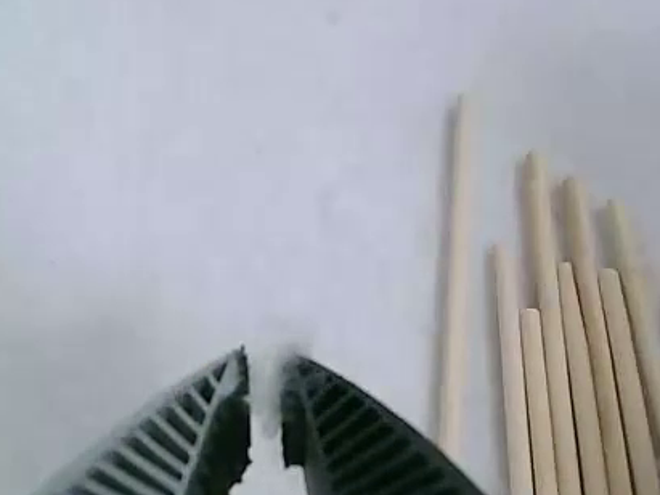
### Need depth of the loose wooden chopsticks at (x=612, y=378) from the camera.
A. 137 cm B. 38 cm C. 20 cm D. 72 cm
C

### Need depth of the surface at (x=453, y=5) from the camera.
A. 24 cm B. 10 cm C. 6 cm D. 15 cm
A

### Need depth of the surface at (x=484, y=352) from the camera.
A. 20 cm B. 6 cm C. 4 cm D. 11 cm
A

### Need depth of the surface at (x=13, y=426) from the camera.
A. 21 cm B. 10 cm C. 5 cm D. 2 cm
A

